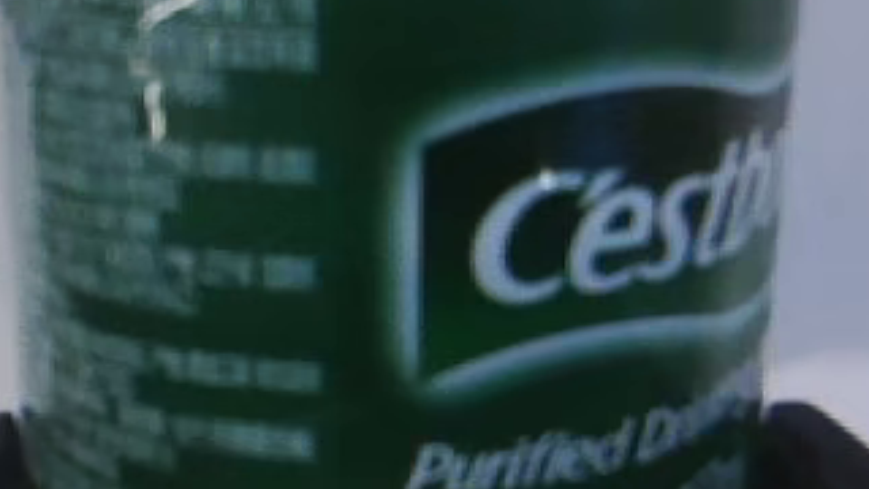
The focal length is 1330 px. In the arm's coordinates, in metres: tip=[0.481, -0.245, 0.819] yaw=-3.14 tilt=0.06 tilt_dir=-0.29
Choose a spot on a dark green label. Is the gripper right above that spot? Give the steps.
Dark green label: at (403, 129)
Where the gripper would land: (380, 445)
Offset right in the picture ≈ 0.002 m
Offset up in the picture ≈ 0.043 m
Picture right, in the arm's axes = (cos(yaw), sin(yaw)) = (cos(-3.14), sin(-3.14)) = (-1.000, -0.002)
Picture up, in the arm's axes = (-sin(yaw), cos(yaw)) = (0.002, -1.000)
Move = offset right × picture right + offset up × picture up = 0.002 × (-1.000, -0.002) + 0.043 × (0.002, -1.000) = (-0.002, -0.043) m
New position = tip + move = (0.481, -0.245) + (-0.002, -0.043) = (0.479, -0.288) m
Distance to move = √((-0.002)² + (-0.043)²) = 0.043 m
Lined up (within 0.02 m)? 0.043 ≥ 0.02, so no
